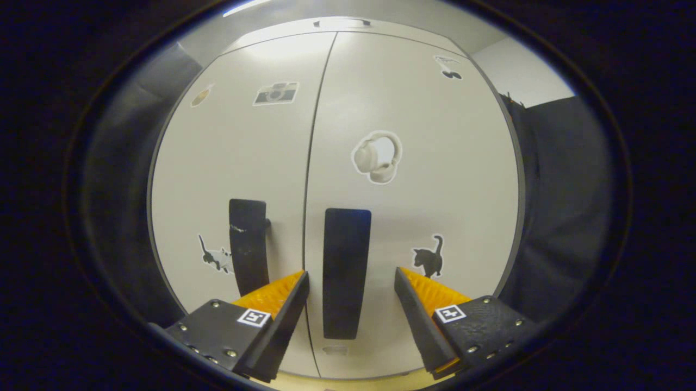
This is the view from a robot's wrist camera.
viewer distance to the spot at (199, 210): 140 millimeters
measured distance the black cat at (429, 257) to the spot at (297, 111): 205 millimeters
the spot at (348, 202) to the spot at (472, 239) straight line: 139 millimeters
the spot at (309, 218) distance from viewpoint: 144 millimeters
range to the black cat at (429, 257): 146 millimeters
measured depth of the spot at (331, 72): 146 millimeters
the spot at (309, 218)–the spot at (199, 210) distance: 133 millimeters
